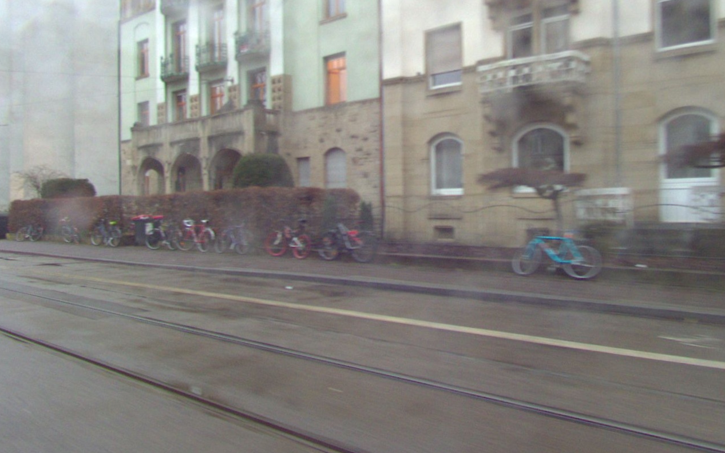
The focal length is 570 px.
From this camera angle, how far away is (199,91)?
91.1ft

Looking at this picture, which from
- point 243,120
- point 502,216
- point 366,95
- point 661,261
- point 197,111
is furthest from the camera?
point 197,111

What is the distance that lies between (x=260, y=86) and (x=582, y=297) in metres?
20.9

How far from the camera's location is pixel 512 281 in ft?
36.1

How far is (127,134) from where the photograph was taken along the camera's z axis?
3325 centimetres

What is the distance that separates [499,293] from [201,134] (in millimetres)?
18724

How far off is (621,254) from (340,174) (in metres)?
12.6

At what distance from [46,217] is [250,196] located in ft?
48.5

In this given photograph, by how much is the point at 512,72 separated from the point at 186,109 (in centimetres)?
1906

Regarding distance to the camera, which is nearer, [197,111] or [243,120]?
[243,120]

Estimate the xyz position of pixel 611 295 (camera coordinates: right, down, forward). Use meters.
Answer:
(3.92, 1.05, 8.99)

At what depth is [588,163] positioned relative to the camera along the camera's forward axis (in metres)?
15.9

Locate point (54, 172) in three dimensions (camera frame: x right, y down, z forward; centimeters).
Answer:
(-2372, -407, 4410)

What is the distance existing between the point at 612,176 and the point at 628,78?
2.65m

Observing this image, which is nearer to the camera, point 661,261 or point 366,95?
point 661,261

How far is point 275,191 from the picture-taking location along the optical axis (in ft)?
55.9

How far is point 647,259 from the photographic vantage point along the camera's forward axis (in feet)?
38.8

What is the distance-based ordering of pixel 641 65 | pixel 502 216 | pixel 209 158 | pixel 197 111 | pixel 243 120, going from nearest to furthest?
pixel 641 65, pixel 502 216, pixel 243 120, pixel 209 158, pixel 197 111

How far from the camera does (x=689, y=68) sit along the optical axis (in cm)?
1444

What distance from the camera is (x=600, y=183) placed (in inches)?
618

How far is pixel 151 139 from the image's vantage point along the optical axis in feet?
90.6

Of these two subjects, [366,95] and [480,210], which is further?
[366,95]

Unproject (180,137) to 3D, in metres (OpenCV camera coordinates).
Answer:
(-8.28, -3.94, 25.93)
